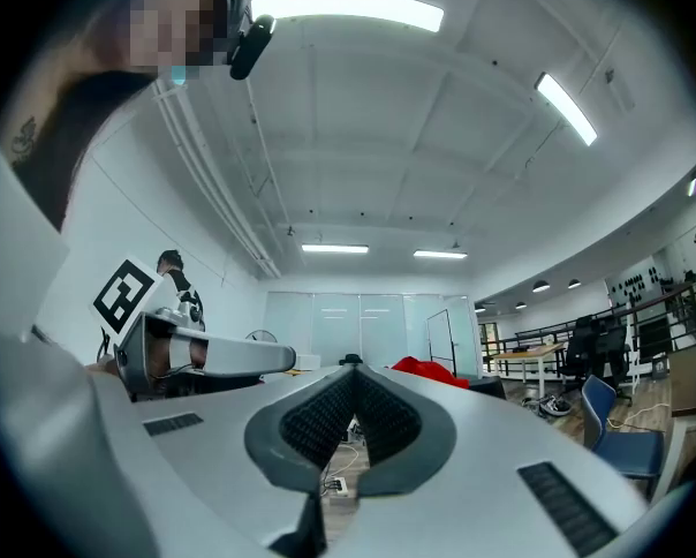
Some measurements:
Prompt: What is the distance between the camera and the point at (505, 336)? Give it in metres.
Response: 4.37

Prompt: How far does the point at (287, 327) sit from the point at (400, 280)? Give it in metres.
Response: 3.01

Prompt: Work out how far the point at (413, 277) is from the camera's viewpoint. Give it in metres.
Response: 4.44

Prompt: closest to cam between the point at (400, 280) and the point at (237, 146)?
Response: point at (237, 146)

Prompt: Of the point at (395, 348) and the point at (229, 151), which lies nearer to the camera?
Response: point at (229, 151)

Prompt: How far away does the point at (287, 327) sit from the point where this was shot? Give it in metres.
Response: 3.82

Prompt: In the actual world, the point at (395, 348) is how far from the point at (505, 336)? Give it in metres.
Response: 4.09

